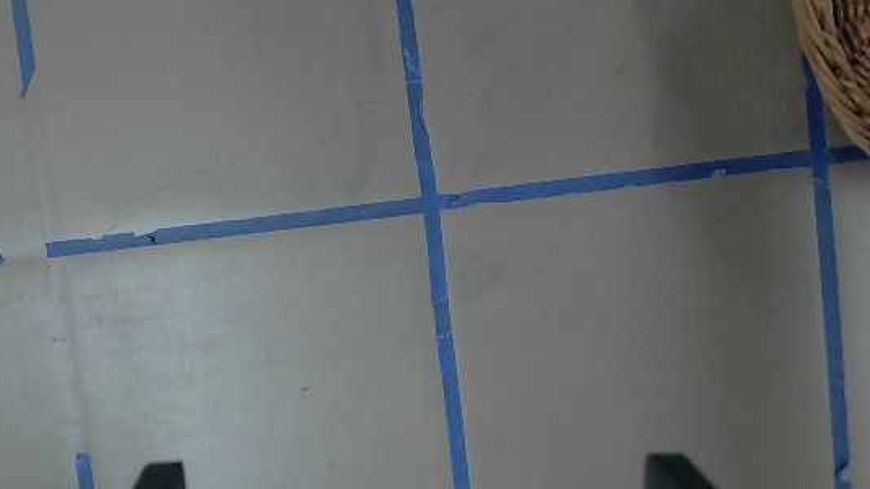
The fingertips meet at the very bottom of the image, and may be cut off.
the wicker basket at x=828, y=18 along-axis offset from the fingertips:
0.240 metres
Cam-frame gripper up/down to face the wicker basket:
Up
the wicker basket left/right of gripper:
Right
